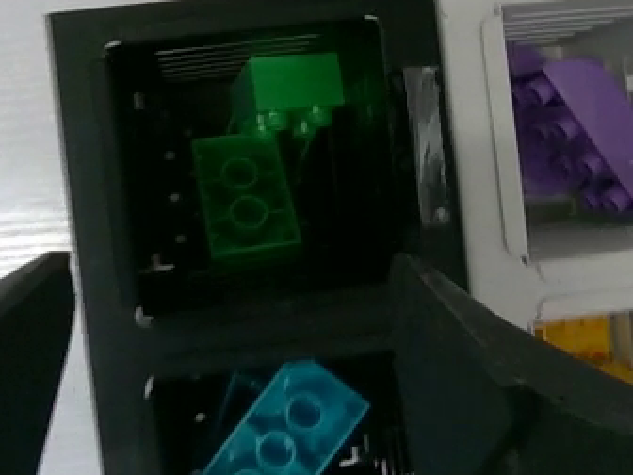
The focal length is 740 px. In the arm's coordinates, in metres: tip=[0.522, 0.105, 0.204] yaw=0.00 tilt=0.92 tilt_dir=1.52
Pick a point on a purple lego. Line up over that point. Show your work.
Purple lego: at (586, 144)
Spot straight below the gripper: (220, 244)
Gap right in the picture ~ 0.127 m
Gap up in the picture ~ 0.036 m
Picture right, in the arm's axes = (cos(yaw), sin(yaw)) = (cos(0.00), sin(0.00)) = (1.000, 0.000)
Picture up, in the arm's axes = (-sin(yaw), cos(yaw)) = (0.000, 1.000)
Move = gap right * picture right + gap up * picture up = 0.127 * (1.000, 0.000) + 0.036 * (0.000, 1.000) = (0.127, 0.036) m
Goal = tip + move = (0.522, 0.105) + (0.127, 0.036) = (0.649, 0.141) m
Distance to move = sqrt(0.127**2 + 0.036**2) = 0.132 m
Lined up already (within 0.02 m)? 0.132 >= 0.02, so no
